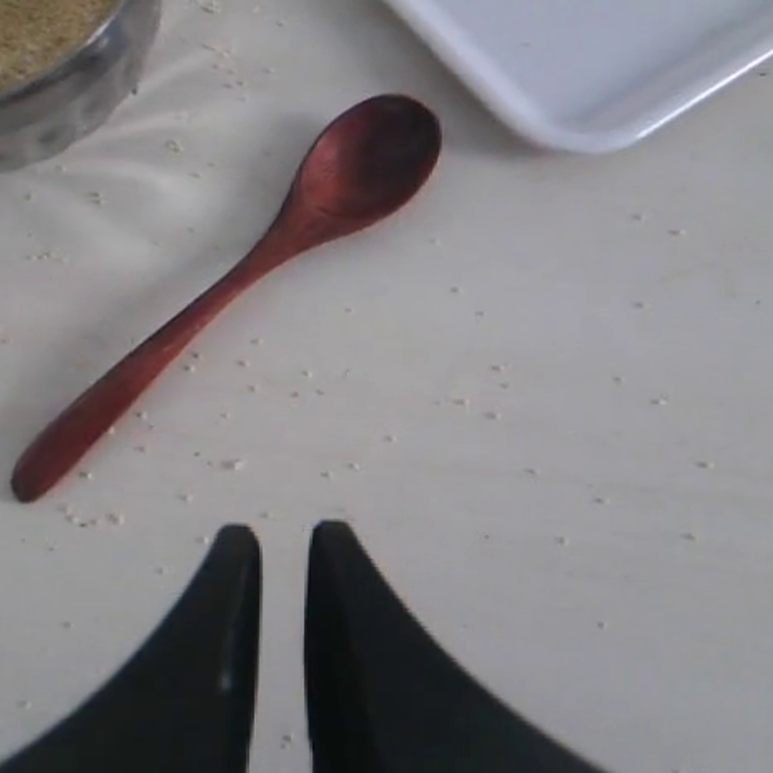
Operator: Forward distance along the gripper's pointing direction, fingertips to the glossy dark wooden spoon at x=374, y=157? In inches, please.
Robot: 7.2in
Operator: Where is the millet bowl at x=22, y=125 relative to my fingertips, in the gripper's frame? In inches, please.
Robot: left 3.0in, up 2.1in and forward 5.9in
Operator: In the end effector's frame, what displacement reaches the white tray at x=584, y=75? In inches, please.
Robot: right 4.3in, up 2.6in and forward 8.3in
